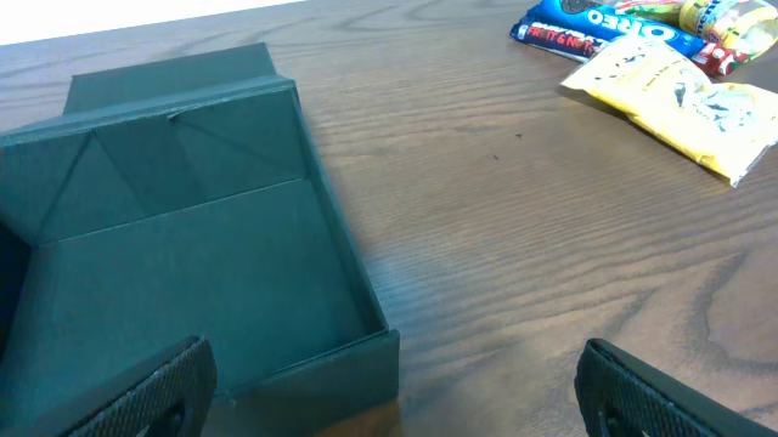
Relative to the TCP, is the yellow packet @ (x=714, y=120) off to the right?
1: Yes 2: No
1
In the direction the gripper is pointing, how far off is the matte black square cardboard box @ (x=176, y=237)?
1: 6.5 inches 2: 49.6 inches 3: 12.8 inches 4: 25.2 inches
1
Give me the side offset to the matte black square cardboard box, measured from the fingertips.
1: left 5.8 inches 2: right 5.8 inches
1
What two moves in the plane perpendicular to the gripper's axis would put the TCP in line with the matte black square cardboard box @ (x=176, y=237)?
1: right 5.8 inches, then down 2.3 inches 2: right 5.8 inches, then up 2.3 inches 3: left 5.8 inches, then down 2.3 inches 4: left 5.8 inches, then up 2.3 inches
3
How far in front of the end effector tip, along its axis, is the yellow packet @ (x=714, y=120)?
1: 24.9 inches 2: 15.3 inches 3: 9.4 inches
3
